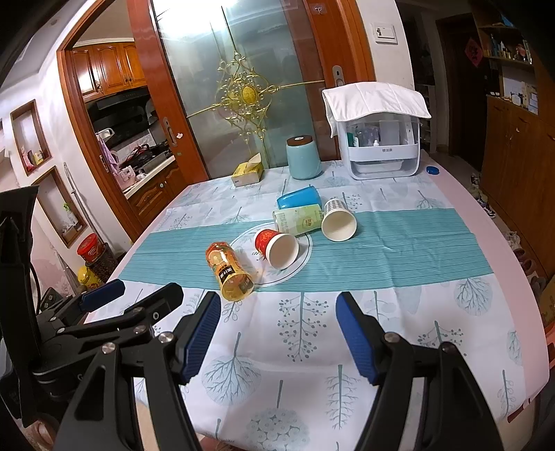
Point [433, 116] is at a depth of 201.6 cm.
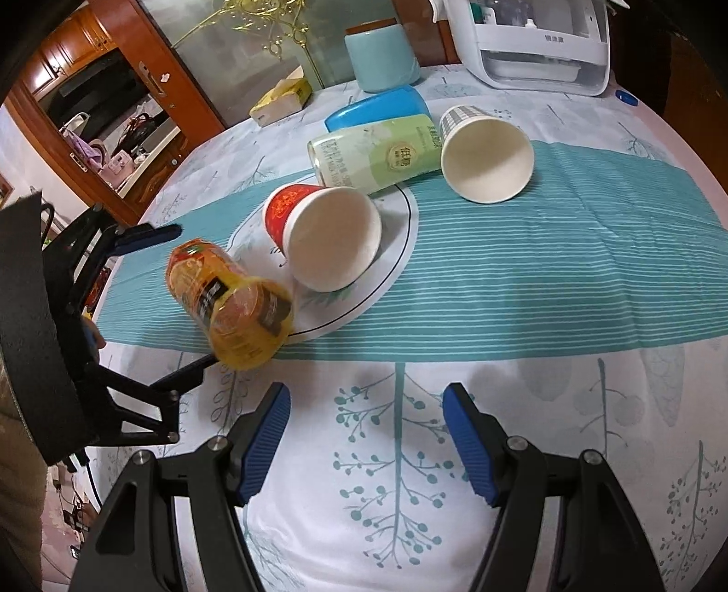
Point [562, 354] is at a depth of 13.2 cm.
